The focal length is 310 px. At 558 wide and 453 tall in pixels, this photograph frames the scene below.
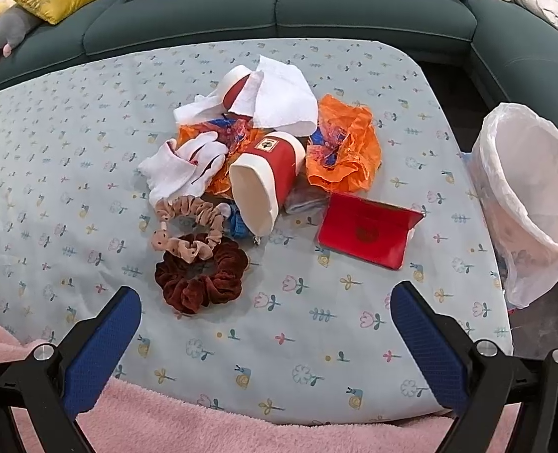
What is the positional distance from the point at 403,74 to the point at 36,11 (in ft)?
4.598

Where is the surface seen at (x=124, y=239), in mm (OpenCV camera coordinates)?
(-170, 17, 310)

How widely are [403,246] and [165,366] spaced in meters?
0.256

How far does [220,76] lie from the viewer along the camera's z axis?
1.466ft

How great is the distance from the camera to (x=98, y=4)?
0.877 m

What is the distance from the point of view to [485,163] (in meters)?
0.312

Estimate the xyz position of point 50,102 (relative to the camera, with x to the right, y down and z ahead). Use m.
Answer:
(-0.468, -0.243, 0.460)

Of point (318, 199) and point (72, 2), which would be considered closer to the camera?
point (318, 199)

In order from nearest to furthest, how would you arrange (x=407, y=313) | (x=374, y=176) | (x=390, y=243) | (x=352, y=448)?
(x=407, y=313)
(x=352, y=448)
(x=390, y=243)
(x=374, y=176)

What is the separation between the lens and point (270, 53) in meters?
0.475

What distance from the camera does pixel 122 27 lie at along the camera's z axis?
0.770 m

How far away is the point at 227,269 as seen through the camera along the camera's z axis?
10.67 inches

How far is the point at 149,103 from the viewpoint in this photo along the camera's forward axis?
0.424 m

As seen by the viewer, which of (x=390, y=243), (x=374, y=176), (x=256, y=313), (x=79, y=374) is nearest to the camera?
(x=79, y=374)

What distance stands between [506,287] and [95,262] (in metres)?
0.502

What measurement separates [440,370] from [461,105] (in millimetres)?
1279

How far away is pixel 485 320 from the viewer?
0.250 meters

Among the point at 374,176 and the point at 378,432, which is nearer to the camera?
the point at 378,432

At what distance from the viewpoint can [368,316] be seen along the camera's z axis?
0.265 metres

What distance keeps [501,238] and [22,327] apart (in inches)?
23.13

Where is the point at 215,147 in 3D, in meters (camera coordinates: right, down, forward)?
(-0.069, -0.086, 0.321)

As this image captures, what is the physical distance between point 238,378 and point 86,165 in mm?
343

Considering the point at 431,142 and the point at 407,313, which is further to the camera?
the point at 431,142
